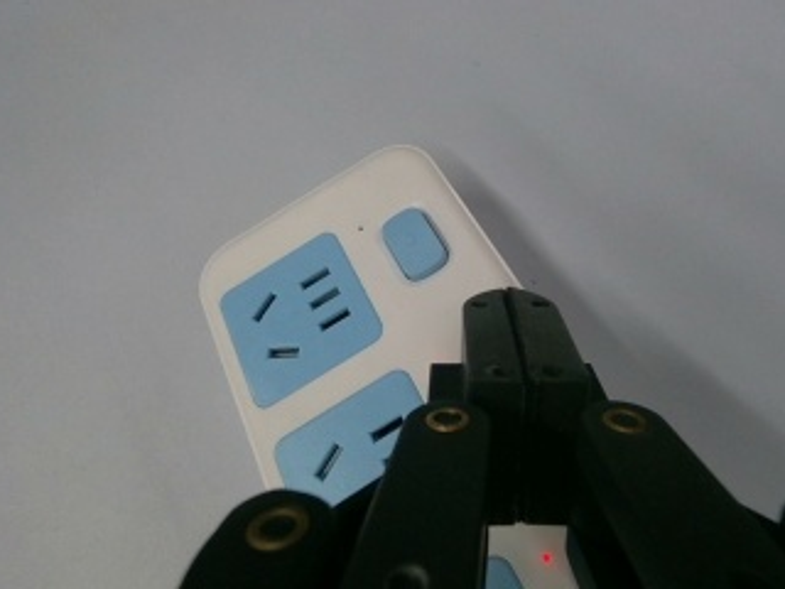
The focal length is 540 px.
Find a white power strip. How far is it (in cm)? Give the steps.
Position in the image: (300, 320)
Edges: (236, 400), (492, 245)
Size in the image = sqrt((492 - 236)**2 + (400 - 245)**2) = 299 px
Actual size ~ 6.9 cm
Depth = focal length * actual size / size in the image = 540 * 6.9 / 299 = 12.5 cm
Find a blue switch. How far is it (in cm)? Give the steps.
Position in the image: (415, 244)
Edges: (392, 258), (436, 231)
Size in the image = sqrt((436 - 392)**2 + (258 - 231)**2) = 52 px
Actual size ~ 1.2 cm
Depth = focal length * actual size / size in the image = 540 * 1.2 / 52 = 12.5 cm
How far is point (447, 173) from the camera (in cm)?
16.7
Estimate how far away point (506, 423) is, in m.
0.078
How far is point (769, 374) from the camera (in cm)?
12.5
